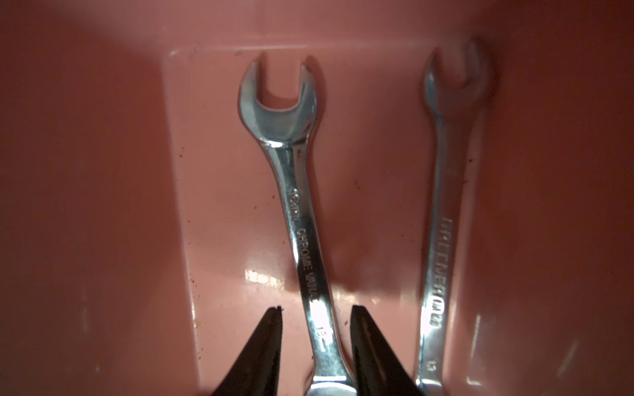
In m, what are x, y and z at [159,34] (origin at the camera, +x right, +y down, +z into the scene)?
(-0.064, -0.062, 0.092)

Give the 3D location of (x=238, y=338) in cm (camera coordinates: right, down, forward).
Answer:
(-4.1, 7.5, 12.4)

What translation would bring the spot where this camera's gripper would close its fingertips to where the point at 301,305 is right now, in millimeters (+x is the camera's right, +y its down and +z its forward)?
(-7, 4, 22)

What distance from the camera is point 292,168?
100 mm

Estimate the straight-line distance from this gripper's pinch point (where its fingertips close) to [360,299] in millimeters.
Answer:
30

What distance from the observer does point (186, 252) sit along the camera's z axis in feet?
0.38

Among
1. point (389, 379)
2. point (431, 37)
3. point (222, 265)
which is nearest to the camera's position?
point (389, 379)

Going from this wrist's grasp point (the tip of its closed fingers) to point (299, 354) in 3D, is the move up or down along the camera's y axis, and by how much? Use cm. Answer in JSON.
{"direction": "down", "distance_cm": 3.3}

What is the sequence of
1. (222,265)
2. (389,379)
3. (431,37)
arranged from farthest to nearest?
(222,265)
(431,37)
(389,379)

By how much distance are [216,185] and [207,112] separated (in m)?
0.03

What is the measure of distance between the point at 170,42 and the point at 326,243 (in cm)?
10.7

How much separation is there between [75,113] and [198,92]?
1.64 inches

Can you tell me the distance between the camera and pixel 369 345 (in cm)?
7.3

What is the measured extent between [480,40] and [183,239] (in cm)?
15.6

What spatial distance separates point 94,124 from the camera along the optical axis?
0.08 m

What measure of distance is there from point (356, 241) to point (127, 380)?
4.34 inches

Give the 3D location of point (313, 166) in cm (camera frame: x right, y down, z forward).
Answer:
(0.0, -1.2, 10.3)

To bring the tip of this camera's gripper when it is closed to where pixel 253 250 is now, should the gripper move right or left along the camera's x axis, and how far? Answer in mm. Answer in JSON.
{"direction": "left", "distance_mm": 31}

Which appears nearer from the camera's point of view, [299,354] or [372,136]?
[372,136]

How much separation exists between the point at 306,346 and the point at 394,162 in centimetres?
10.2

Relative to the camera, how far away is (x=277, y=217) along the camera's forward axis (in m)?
0.11

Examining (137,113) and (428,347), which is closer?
(137,113)

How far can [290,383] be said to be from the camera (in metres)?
0.13

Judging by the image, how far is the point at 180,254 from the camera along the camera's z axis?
11.2cm

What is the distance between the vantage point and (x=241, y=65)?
96mm

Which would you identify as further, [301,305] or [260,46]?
[301,305]

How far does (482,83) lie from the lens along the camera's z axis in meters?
0.09
